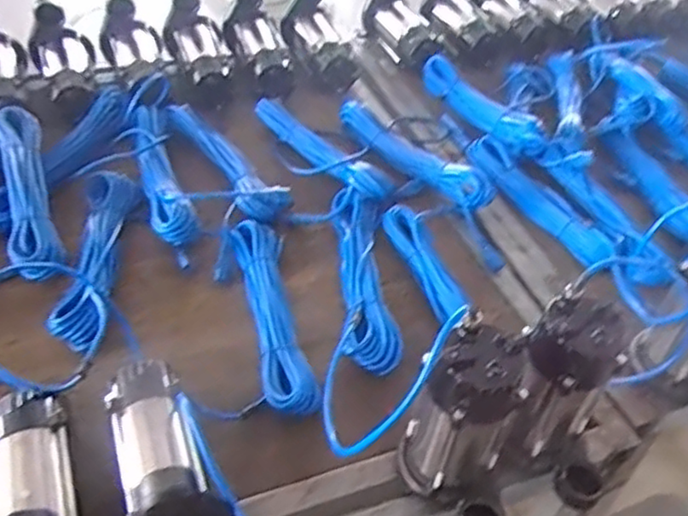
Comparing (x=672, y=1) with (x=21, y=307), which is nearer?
(x=21, y=307)

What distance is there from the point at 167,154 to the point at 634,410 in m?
0.830

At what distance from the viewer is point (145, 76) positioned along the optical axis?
117.5cm

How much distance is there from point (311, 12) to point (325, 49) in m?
0.096

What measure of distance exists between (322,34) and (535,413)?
3.211ft

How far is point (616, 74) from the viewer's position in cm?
144.9

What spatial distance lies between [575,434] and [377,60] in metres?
0.992

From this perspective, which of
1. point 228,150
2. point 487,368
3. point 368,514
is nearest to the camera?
point 487,368

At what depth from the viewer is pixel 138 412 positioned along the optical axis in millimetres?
741

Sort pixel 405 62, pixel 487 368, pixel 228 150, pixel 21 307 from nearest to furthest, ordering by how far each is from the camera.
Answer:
1. pixel 487 368
2. pixel 21 307
3. pixel 228 150
4. pixel 405 62

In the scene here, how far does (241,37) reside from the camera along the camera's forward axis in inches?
55.75

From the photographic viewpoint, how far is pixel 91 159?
114.5cm

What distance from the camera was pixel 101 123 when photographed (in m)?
1.160

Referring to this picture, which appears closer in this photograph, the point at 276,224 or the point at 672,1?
the point at 276,224

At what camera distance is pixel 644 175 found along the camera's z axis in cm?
125.3

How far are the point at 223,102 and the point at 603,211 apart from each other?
72.2cm

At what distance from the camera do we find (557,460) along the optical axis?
78.7 centimetres

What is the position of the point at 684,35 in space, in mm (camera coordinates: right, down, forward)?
(797, -520, 1538)

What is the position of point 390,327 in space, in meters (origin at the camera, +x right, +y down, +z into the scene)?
(0.066, 0.097, 0.916)

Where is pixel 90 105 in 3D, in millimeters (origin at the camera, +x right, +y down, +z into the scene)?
(-448, -269, 1195)

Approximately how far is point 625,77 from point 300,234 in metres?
0.831

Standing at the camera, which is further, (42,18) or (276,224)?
(42,18)

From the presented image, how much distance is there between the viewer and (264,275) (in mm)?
982
